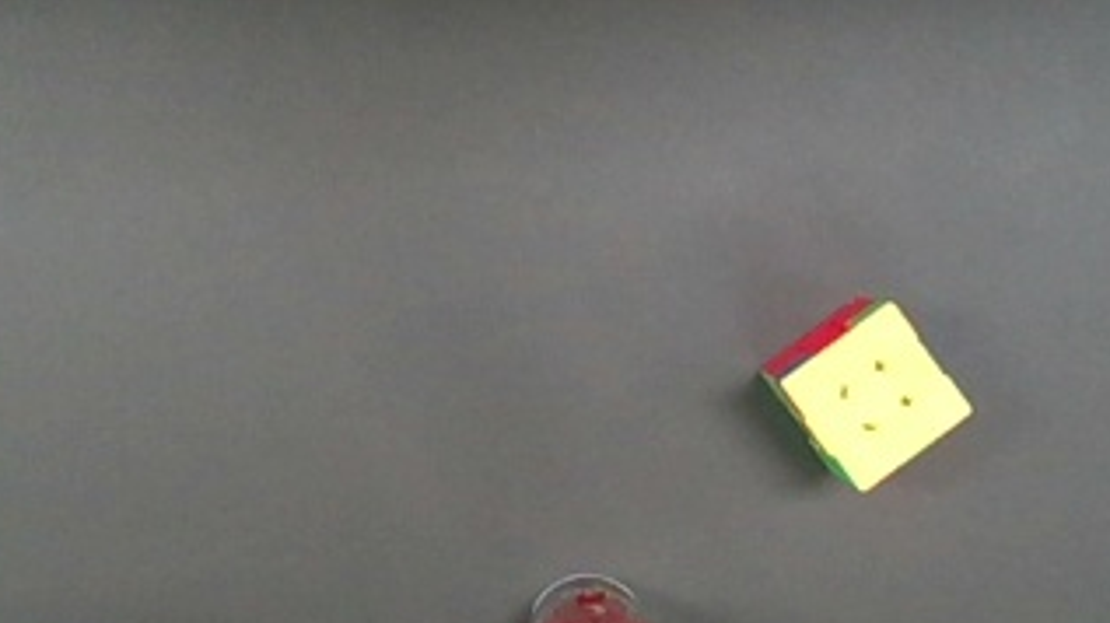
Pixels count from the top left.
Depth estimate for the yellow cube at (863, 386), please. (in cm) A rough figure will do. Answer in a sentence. From where the picture was taken, the yellow cube at (863, 386) is about 54 cm away.
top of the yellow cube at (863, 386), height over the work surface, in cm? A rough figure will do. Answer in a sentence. Measured up from the work surface, the highest point of the yellow cube at (863, 386) is at 6 cm.
